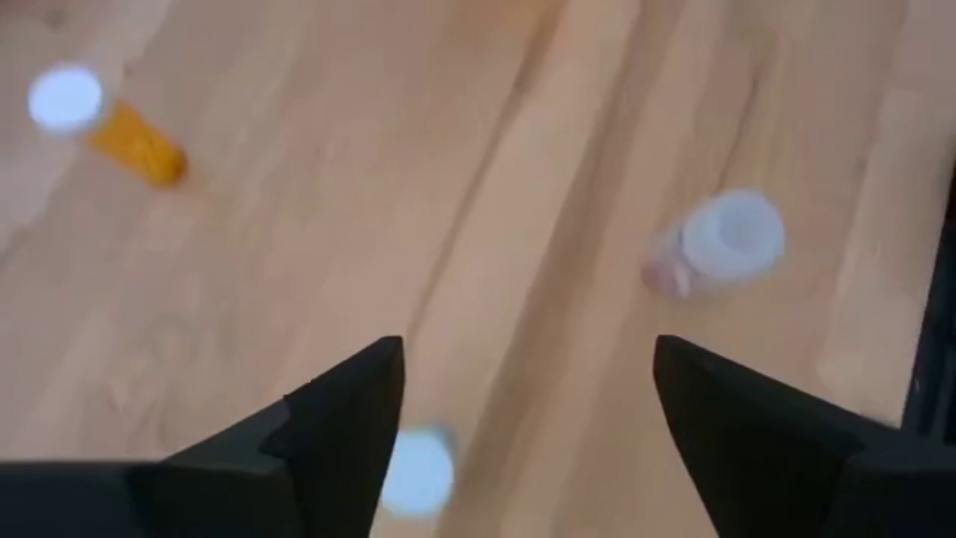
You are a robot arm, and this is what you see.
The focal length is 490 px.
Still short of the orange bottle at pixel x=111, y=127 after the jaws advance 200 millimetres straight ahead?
no

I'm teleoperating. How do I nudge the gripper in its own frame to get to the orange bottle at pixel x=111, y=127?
left by 0.158 metres / up by 0.045 metres / forward by 0.102 metres

